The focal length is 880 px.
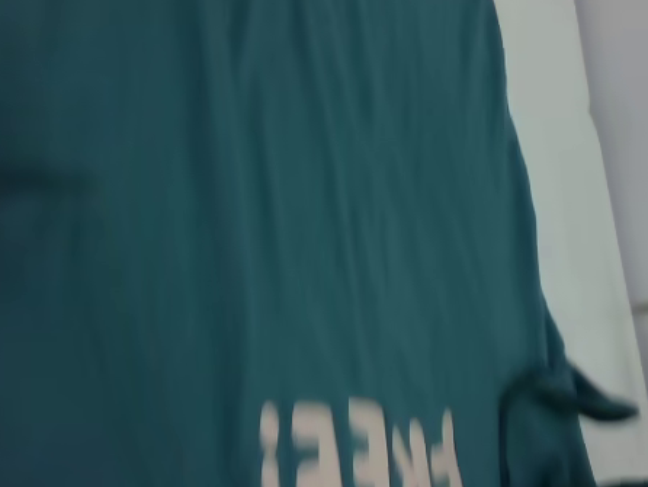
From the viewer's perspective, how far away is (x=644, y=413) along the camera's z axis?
80.7 cm

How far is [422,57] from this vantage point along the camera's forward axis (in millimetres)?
503

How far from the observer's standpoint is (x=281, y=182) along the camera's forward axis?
13.46 inches

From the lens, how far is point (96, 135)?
0.836ft

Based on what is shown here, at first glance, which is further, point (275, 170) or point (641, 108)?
point (641, 108)

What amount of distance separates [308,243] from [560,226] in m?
0.395

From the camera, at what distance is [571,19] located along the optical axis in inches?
35.38

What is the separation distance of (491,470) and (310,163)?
0.203 meters

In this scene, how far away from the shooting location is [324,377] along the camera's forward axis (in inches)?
13.18

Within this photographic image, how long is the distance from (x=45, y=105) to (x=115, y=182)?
0.030 metres

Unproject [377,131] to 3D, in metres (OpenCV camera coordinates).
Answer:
(0.025, -0.054, 0.430)

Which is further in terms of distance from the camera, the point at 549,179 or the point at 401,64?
the point at 549,179

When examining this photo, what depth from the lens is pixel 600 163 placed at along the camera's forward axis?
87.4cm

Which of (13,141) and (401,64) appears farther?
(401,64)

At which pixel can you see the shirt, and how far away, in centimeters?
[193, 223], 28.5 centimeters

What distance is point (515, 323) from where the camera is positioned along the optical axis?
20.87 inches

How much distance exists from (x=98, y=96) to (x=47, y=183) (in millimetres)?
37

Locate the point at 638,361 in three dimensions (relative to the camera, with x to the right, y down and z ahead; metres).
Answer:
(0.291, 0.110, 0.836)
